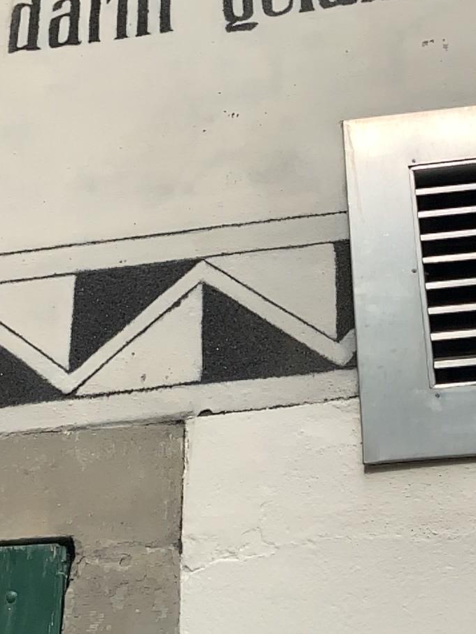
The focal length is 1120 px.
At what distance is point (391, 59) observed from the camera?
179 cm

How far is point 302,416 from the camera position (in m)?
1.58

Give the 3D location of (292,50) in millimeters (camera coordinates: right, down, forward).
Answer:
(90, -446, 1842)

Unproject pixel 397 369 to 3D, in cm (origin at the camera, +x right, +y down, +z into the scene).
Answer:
(22, 7, 155)

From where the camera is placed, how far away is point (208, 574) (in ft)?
5.02

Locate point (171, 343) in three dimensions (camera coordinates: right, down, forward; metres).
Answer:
(-0.10, 0.04, 1.68)

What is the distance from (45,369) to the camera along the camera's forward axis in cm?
171

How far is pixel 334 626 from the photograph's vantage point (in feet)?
4.77

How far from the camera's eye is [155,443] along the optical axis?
1623 mm

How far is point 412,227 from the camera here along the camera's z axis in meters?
1.67

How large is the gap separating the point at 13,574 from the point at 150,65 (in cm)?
84

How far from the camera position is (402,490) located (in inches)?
59.0

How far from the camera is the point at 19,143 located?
1.89 metres
